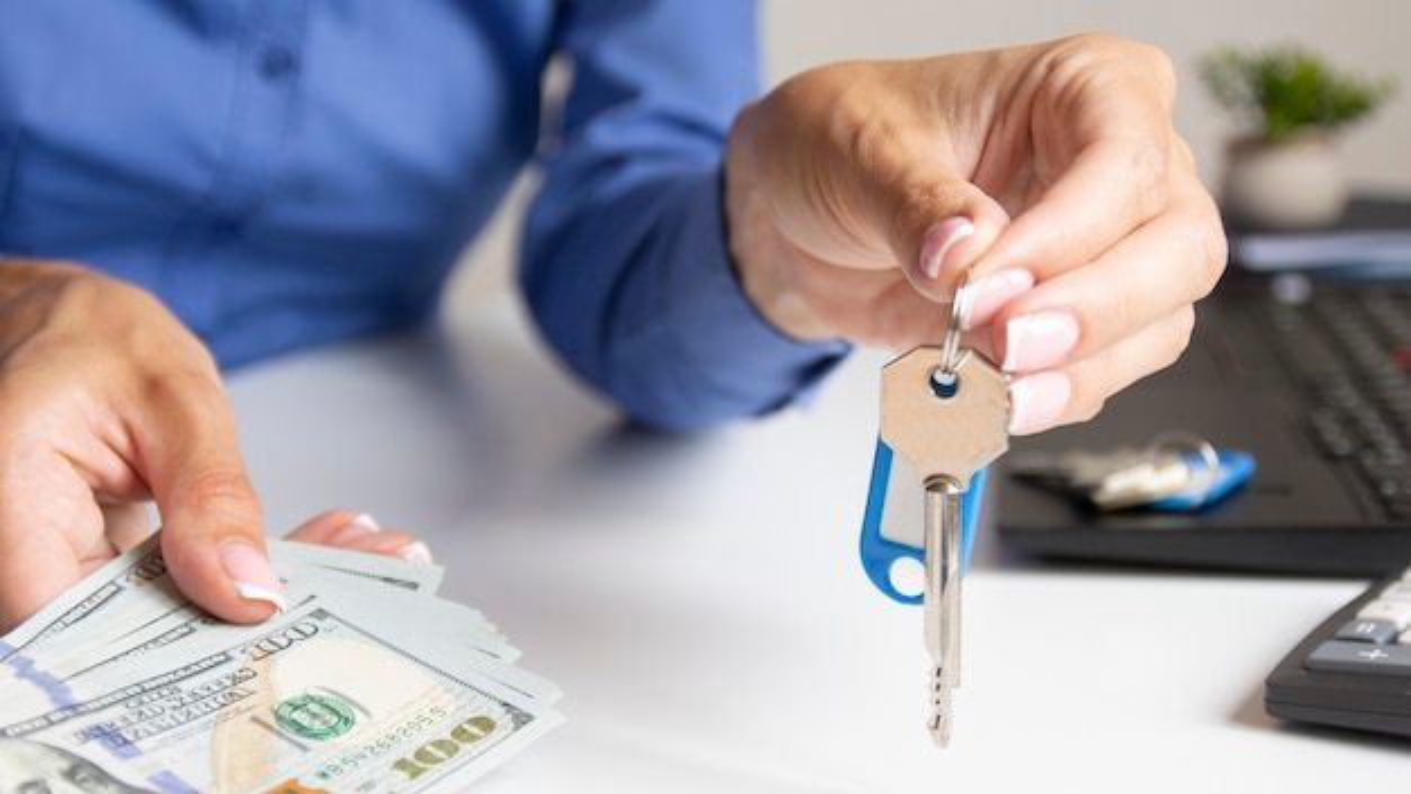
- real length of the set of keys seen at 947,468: 3.8 in
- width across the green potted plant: 3.4 in
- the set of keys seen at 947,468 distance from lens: 22.3 in
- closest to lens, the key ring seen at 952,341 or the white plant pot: the key ring
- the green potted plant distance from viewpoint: 50.1 in
